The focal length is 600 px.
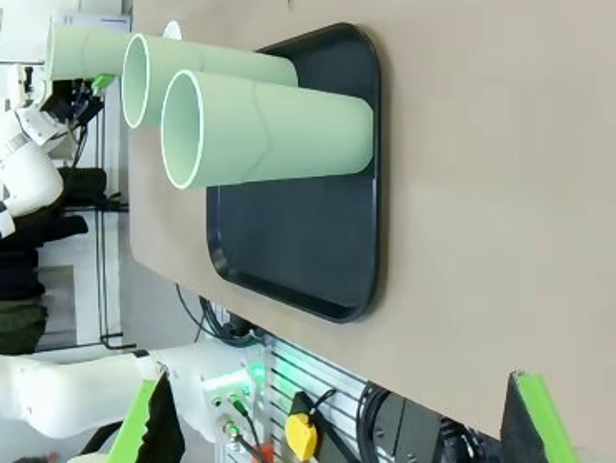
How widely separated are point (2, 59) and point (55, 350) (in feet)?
6.97

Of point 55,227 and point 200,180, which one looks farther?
point 55,227

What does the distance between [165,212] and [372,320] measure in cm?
53.2

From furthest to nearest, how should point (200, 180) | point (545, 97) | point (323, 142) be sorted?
1. point (323, 142)
2. point (200, 180)
3. point (545, 97)

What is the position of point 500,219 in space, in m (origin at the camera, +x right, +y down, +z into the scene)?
(0.128, -0.008, 0.389)

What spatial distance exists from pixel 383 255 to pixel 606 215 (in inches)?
8.13

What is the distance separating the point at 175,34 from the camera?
2.891ft

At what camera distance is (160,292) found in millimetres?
3650

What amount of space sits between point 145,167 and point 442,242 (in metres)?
0.71

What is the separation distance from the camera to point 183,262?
2.902 ft

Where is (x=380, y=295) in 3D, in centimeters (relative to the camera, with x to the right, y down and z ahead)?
(6.0, 5.3, 49.7)

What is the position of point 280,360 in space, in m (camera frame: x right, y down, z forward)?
(-0.044, 0.206, 0.951)

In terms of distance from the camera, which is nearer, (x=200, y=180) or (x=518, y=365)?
(x=518, y=365)

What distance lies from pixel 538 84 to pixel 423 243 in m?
0.15

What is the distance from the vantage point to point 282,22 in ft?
2.02

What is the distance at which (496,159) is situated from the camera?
38.8 cm

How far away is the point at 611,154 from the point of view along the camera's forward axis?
314mm

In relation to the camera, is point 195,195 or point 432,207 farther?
point 195,195

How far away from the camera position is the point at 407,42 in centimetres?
45.4

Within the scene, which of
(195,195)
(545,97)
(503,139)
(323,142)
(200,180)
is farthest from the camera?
(195,195)

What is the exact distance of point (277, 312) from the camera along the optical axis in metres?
0.65

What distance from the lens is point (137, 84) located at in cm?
56.2

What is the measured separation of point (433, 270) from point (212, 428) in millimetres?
686
